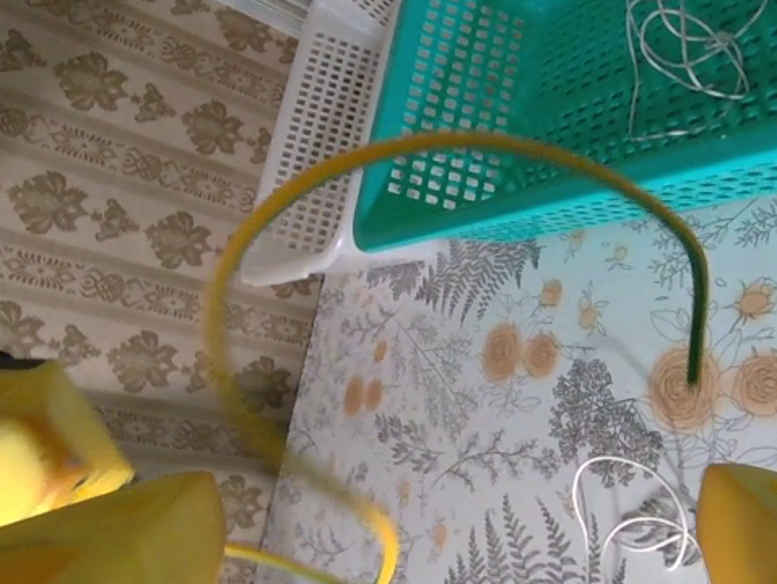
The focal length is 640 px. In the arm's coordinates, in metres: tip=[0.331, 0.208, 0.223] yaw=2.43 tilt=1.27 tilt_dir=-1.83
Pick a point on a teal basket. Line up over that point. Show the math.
Teal basket: pixel (511, 46)
Where the gripper would land: right of the image
Offset right in the image: about -0.150 m
Offset up in the image: about 0.385 m
Image right, in the arm's axes = (cos(yaw), sin(yaw)) = (cos(2.43), sin(2.43)) = (-0.757, 0.653)
Image up, in the arm's axes = (-sin(yaw), cos(yaw)) = (-0.653, -0.757)
Move = offset right * image right + offset up * image up = -0.150 * (-0.757, 0.653) + 0.385 * (-0.653, -0.757) = (-0.138, -0.389) m
Goal = tip + move = (0.331, 0.208) + (-0.138, -0.389) = (0.193, -0.181) m
Distance to move = sqrt((-0.138)^2 + (-0.389)^2) = 0.413 m
Lined up already (within 0.02 m)? 0.413 >= 0.02, so no
